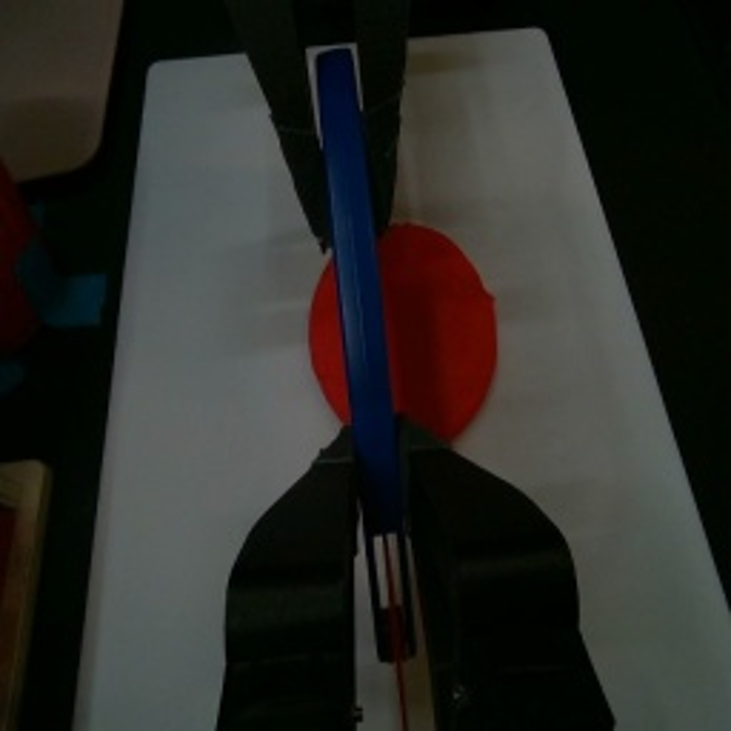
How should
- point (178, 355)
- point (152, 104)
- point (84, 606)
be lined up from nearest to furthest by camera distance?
point (84, 606)
point (178, 355)
point (152, 104)

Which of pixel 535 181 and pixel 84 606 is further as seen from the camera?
pixel 535 181

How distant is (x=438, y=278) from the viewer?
0.749 feet

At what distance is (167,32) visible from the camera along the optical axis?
0.312 m

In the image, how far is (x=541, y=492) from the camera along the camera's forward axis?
0.200m

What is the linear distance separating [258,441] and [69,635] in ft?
0.321

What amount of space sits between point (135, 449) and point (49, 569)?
0.167 ft

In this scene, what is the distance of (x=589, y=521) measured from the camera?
7.71 inches

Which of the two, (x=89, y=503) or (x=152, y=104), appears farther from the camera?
(x=152, y=104)

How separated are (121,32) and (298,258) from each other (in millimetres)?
201

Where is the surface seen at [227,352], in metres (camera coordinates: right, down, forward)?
(-0.067, -0.006, 0.227)

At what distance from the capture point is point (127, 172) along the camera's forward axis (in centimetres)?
26.9

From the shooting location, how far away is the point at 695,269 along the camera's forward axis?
0.244 meters

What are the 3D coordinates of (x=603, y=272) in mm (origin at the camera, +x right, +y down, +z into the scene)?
(135, -40, 241)

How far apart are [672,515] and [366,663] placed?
0.144 meters

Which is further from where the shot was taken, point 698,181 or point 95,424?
point 698,181

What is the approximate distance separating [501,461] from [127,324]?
19.6 centimetres

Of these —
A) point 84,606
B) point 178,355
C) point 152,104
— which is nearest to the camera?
point 84,606

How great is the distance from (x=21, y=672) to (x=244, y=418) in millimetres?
117

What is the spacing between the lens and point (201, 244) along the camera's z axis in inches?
9.80

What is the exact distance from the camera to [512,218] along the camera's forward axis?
254 mm

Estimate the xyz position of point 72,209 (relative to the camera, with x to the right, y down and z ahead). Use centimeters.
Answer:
(-16.7, -7.0, 25.8)

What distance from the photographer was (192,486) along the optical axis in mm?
204
